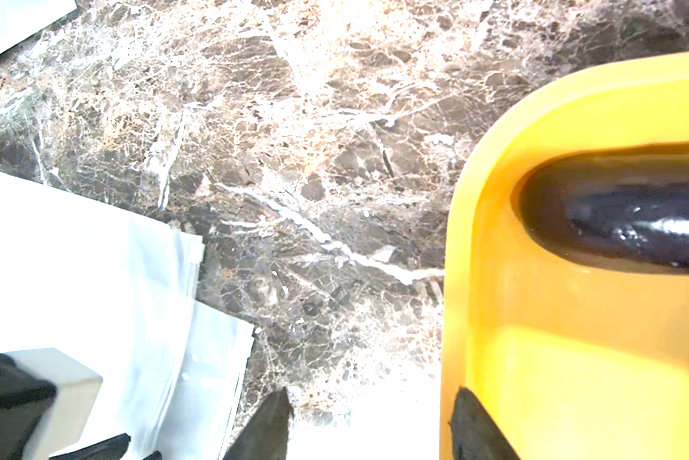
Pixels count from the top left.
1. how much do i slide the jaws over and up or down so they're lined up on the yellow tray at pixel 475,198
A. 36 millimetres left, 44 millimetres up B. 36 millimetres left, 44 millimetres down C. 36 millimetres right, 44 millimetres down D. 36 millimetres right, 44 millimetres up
D. 36 millimetres right, 44 millimetres up
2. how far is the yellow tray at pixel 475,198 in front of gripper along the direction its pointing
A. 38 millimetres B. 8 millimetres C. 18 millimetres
A. 38 millimetres
